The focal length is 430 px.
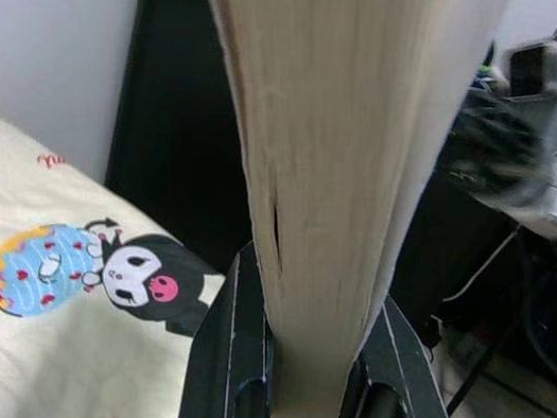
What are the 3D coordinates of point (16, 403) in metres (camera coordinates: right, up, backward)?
(-0.205, -0.152, -0.334)

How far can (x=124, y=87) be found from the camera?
1064 mm

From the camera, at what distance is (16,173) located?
66.3 centimetres

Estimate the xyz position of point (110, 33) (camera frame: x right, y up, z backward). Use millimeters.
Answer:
(-383, 401, -958)

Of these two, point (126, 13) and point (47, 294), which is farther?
point (126, 13)

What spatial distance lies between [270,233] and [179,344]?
407 mm

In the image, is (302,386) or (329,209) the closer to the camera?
(329,209)

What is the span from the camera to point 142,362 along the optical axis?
40.4 centimetres

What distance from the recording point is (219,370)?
0.07 metres

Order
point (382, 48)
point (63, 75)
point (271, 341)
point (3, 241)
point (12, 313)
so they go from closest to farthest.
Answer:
point (382, 48)
point (271, 341)
point (12, 313)
point (3, 241)
point (63, 75)

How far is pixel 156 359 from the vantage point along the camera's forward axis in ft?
1.35

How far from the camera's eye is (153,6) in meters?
0.95

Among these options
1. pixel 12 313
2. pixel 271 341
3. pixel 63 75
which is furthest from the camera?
pixel 63 75

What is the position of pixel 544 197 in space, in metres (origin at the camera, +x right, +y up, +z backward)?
(0.185, 0.008, -0.306)

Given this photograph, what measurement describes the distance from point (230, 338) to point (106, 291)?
17.14 inches

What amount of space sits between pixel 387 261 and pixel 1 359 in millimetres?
410

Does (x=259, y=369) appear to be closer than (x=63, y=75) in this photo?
Yes

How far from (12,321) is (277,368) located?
416 millimetres

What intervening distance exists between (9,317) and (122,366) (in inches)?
4.77

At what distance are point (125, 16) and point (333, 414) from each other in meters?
1.08

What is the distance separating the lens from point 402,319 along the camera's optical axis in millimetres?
78

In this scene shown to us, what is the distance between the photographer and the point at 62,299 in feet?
1.43

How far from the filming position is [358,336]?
0.07 metres
